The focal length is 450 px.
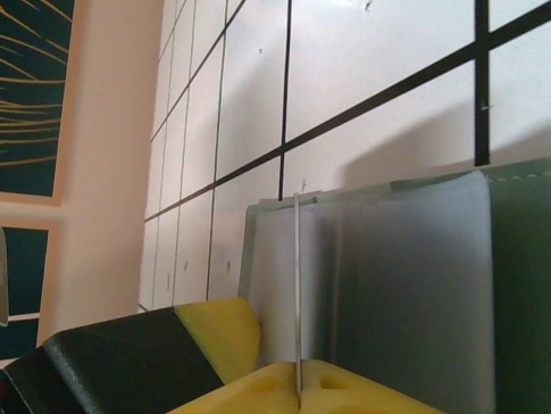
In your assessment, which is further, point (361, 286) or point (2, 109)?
point (2, 109)

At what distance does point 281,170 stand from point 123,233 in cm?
47.3

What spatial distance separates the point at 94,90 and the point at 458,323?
62.8cm

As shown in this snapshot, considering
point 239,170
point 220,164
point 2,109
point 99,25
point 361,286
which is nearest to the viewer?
point 361,286

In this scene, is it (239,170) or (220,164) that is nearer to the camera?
(239,170)

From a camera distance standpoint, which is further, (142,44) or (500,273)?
(142,44)

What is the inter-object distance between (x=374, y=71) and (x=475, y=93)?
0.041m

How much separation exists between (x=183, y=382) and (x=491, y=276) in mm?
89

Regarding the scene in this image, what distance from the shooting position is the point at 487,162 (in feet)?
0.288

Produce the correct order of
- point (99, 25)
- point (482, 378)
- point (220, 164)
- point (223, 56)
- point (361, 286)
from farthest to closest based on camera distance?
point (99, 25), point (223, 56), point (220, 164), point (361, 286), point (482, 378)

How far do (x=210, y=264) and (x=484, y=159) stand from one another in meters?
0.198

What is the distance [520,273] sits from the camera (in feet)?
0.244

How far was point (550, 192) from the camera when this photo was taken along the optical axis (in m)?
0.073

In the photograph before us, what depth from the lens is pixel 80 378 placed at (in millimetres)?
116

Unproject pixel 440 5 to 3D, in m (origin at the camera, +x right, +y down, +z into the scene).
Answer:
(0.039, -0.047, 0.105)

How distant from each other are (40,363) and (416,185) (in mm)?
108

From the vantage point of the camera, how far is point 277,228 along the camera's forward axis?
0.157 metres

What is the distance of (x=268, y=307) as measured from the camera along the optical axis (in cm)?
15.6

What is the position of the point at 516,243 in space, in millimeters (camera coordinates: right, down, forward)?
(42, 6, 76)

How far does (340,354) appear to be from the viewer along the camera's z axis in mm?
116

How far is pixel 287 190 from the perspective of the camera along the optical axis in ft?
0.572

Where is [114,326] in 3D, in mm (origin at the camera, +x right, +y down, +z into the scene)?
(-45, 34, 125)

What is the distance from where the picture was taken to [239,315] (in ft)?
0.506
